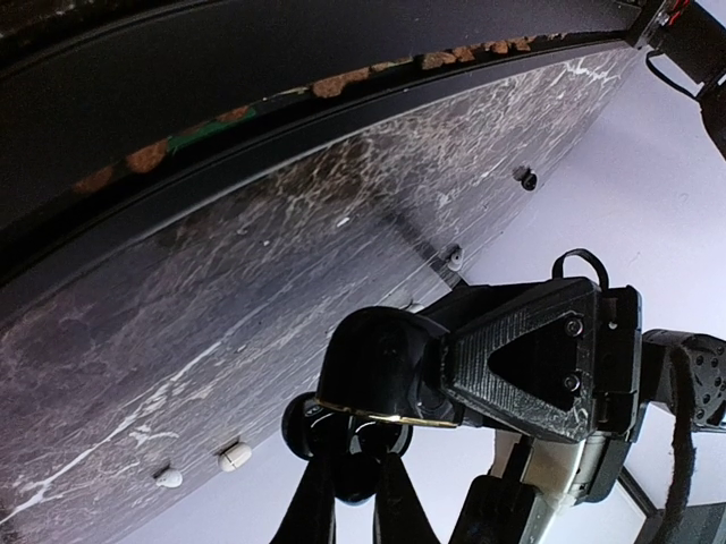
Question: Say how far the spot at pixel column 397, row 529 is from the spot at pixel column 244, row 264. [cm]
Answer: 7.5 cm

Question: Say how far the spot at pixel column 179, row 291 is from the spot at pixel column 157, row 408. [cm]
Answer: 7.9 cm

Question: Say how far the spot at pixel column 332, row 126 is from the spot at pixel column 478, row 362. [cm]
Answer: 7.4 cm

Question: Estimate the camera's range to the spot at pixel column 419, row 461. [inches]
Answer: Maybe 29.2 in.

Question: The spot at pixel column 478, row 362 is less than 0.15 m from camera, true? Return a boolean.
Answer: True

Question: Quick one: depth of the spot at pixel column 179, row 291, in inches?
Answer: About 3.5 in.

